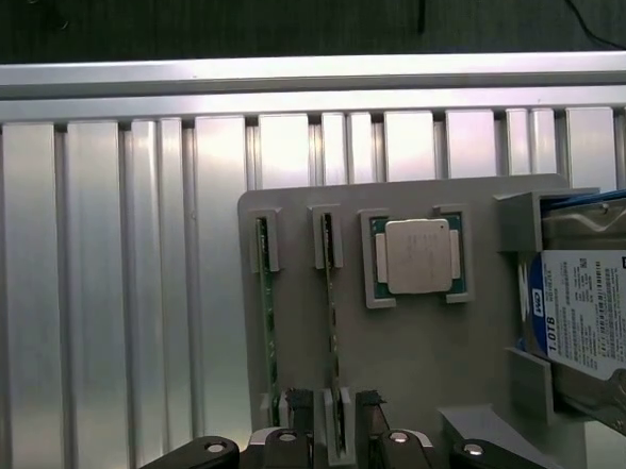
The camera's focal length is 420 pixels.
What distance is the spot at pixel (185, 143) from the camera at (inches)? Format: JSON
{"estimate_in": 10.7}
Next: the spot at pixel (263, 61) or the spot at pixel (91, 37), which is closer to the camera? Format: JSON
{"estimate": "spot at pixel (263, 61)"}
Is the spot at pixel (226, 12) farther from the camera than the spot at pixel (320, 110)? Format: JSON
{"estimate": true}
